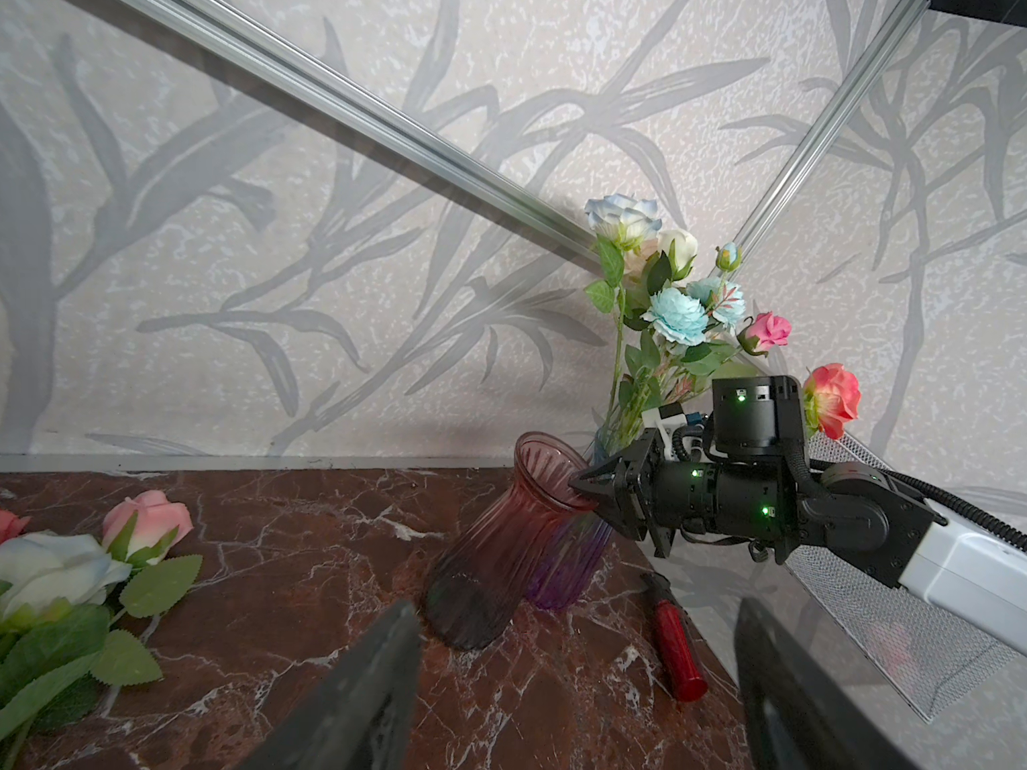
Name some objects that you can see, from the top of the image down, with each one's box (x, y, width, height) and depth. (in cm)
- light blue artificial flower: [585, 195, 78, 56]; 49.4 cm
- white artificial rose: [659, 229, 39, 49]; 54.2 cm
- light blue artificial flower: [716, 241, 25, 31]; 50.9 cm
- light blue artificial flower: [687, 277, 59, 52]; 52.4 cm
- light blue artificial flower: [642, 287, 66, 58]; 50.2 cm
- pink artificial rose: [739, 313, 53, 42]; 59.3 cm
- purple glass vase: [526, 427, 86, 183]; 57.7 cm
- metal mesh panel: [786, 433, 231, 289]; 56.5 cm
- pink artificial rose: [101, 490, 92, 73]; 37.2 cm
- red screwdriver: [642, 573, 66, 129]; 58.7 cm

